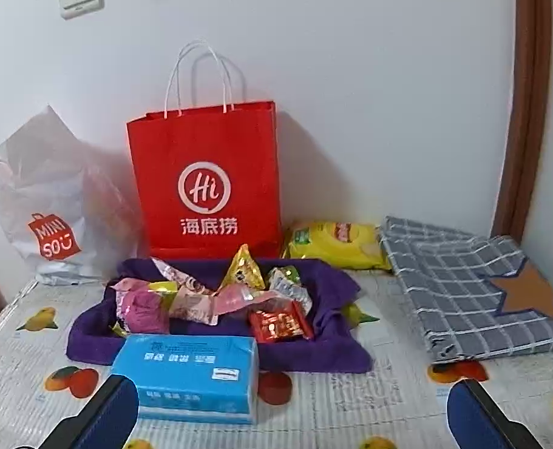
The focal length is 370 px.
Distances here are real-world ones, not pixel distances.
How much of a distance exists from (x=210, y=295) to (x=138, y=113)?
1.168ft

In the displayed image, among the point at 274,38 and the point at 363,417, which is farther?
the point at 274,38

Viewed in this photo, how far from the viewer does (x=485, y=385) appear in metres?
0.359

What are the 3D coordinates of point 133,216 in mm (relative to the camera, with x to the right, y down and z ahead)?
(-260, -19, 648)

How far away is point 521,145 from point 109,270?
78.9 centimetres

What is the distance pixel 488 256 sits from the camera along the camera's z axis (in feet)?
1.951

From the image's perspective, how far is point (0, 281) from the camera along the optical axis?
2.609 ft

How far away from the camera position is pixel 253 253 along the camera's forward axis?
1.997 ft

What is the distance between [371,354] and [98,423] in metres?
0.409

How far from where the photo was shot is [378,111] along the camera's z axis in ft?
2.030

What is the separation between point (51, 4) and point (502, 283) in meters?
0.939

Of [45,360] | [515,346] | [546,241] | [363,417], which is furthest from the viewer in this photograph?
[546,241]

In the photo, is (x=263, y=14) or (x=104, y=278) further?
(x=104, y=278)

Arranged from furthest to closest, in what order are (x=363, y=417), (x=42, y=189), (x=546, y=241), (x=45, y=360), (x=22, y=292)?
(x=22, y=292), (x=546, y=241), (x=42, y=189), (x=45, y=360), (x=363, y=417)

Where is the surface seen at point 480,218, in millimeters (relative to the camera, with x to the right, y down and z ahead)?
(423, -22, 699)

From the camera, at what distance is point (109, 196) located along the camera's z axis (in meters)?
0.602

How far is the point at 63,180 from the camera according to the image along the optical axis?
0.527 meters

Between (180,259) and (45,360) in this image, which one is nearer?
(45,360)

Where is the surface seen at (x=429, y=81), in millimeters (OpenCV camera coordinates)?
(263, -260, 589)

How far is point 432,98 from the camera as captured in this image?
603 mm

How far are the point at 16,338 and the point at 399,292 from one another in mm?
620

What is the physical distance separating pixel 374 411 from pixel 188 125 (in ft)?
1.484

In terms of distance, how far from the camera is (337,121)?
2.065 feet
